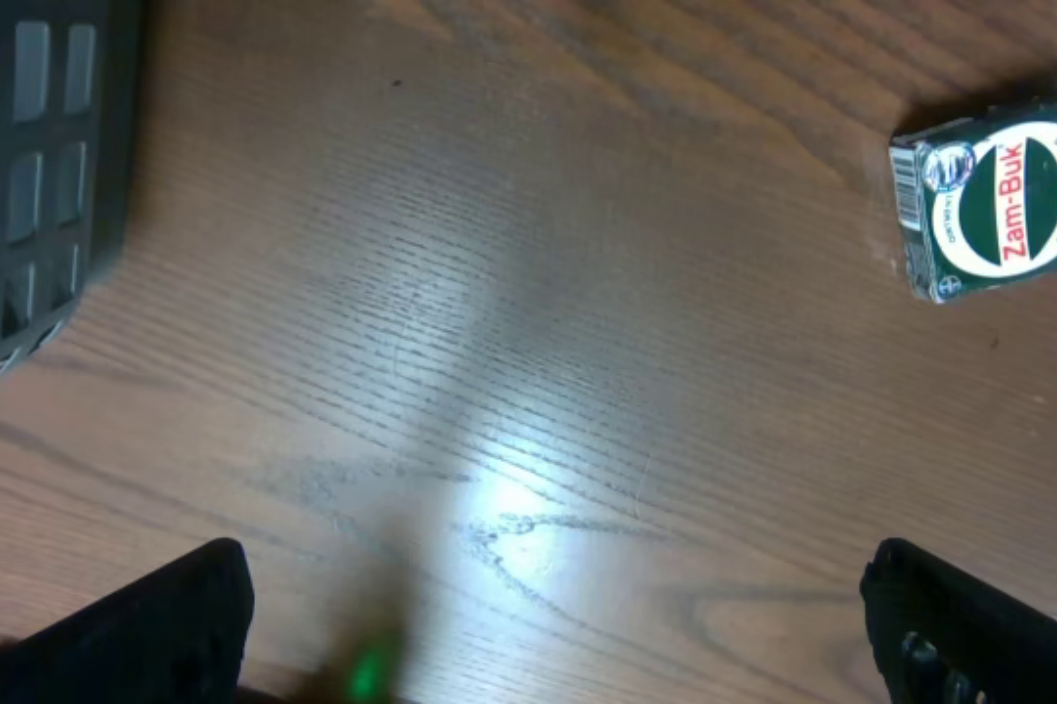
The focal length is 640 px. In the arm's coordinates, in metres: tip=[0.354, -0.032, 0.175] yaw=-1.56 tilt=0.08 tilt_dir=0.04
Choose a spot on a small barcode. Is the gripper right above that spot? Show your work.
Small barcode: at (901, 155)
Going straight down, the gripper lands at: (550, 273)
Error right in the image ≈ 0.131 m
Error up in the image ≈ 0.051 m
Image right, in the arm's axes = (cos(yaw), sin(yaw)) = (cos(-1.56), sin(-1.56)) = (0.011, -1.000)
Image up, in the arm's axes = (-sin(yaw), cos(yaw)) = (1.000, 0.011)
Move = error right × image right + error up × image up = 0.131 × (0.011, -1.000) + 0.051 × (1.000, 0.011) = (0.052, -0.130) m
Target = tip + move = (0.354, -0.032) + (0.052, -0.130) = (0.406, -0.162) m
Distance to move = √(0.052² + (-0.130)²) = 0.140 m
Lined up (within 0.02 m)? 0.140 ≥ 0.02, so no
